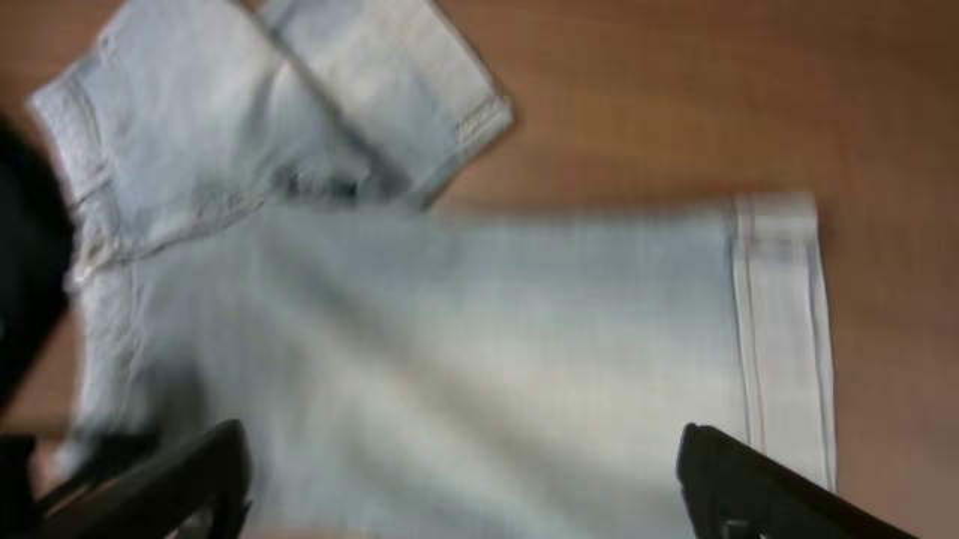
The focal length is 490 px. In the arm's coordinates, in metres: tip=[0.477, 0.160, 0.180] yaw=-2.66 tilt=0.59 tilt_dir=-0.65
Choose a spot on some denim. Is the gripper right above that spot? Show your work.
Denim: at (465, 366)
Going straight down, the gripper lands at: (568, 361)
Gap right in the image ≈ -0.061 m
Gap up in the image ≈ -0.005 m
Image right, in the arm's axes = (cos(yaw), sin(yaw)) = (cos(-2.66), sin(-2.66)) = (-0.886, -0.463)
Image up, in the arm's axes = (-sin(yaw), cos(yaw)) = (0.463, -0.886)
Move = gap right * image right + gap up * image up = -0.061 * (-0.886, -0.463) + (-0.005) * (0.463, -0.886) = (0.052, 0.033) m
Goal = tip + move = (0.477, 0.160) + (0.052, 0.033) = (0.529, 0.193) m
Length of the move = sqrt(0.052^2 + 0.033^2) = 0.062 m
Lined up (within 0.02 m)? 0.062 >= 0.02, so no
